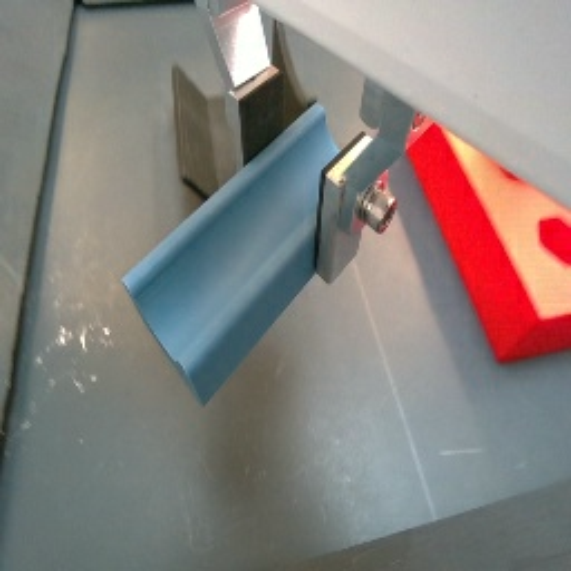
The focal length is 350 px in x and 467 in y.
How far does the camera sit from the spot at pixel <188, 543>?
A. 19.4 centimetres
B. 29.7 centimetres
A
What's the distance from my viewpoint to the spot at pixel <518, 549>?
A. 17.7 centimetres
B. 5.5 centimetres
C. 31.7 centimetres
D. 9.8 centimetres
A
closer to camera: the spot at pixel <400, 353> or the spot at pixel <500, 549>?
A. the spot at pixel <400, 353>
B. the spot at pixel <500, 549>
B
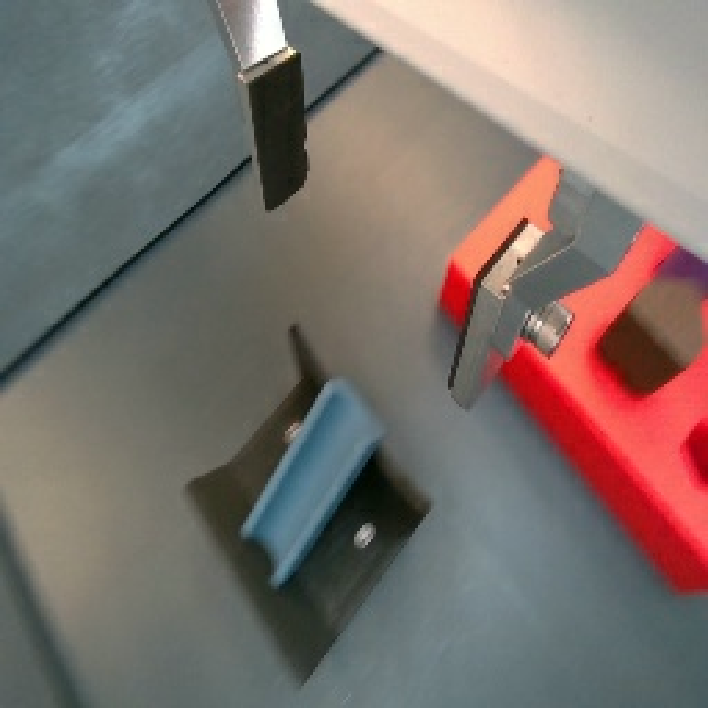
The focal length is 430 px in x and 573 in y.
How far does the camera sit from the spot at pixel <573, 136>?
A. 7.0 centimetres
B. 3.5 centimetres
A
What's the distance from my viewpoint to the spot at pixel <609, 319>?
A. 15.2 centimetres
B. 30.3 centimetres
B
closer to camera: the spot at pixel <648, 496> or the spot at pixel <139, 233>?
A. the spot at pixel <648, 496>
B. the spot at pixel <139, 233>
A
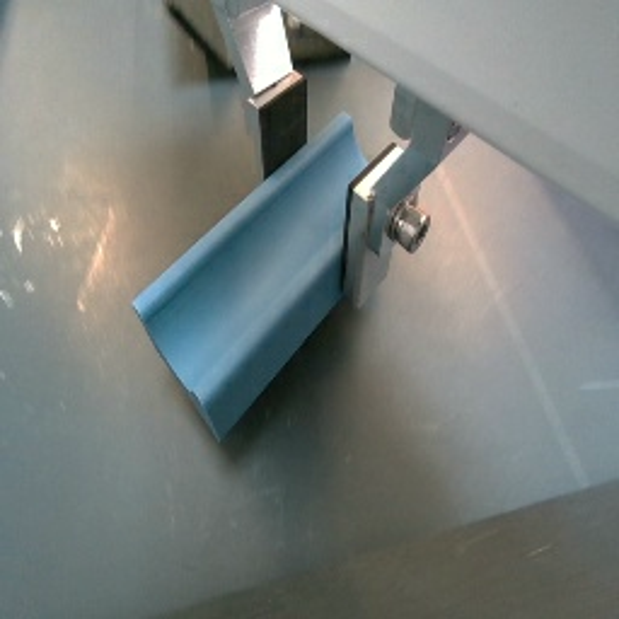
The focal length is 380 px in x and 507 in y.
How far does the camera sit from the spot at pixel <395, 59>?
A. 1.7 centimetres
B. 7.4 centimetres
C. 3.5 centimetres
B
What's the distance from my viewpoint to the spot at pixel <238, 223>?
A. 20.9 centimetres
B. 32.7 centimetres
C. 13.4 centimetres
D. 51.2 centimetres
C
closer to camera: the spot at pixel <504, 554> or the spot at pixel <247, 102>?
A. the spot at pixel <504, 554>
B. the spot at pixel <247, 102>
A
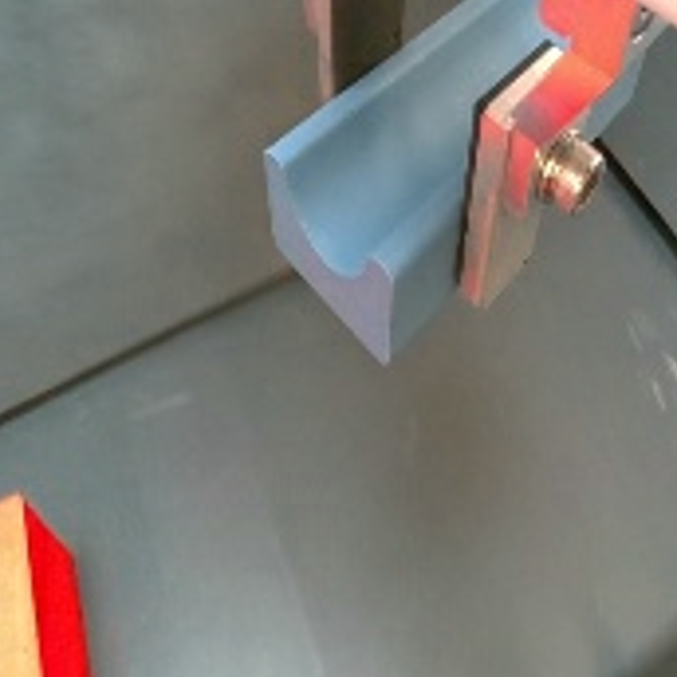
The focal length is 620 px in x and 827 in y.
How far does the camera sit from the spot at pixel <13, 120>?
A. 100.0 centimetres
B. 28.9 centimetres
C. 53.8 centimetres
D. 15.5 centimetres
B
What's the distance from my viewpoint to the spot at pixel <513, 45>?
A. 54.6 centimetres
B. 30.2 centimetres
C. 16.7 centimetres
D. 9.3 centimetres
C
